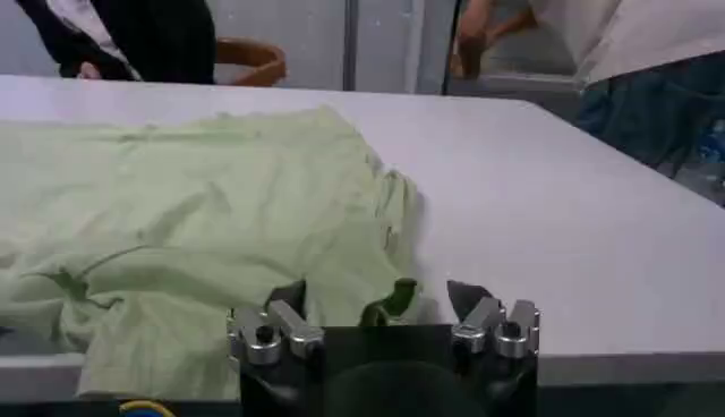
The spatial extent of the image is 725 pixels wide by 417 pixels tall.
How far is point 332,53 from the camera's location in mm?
1860

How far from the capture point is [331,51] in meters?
1.853

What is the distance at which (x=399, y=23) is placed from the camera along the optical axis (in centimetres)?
178.3

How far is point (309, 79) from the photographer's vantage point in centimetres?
193.0

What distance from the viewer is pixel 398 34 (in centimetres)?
181.3

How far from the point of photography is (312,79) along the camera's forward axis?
193.1 centimetres

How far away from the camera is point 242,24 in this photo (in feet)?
5.811

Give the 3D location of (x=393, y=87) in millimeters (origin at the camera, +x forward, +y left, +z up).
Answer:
(1963, -139, 669)

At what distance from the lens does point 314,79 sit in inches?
76.03

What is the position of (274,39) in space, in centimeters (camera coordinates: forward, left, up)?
(181.3, 44.9, 85.6)

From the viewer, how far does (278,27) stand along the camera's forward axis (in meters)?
1.787
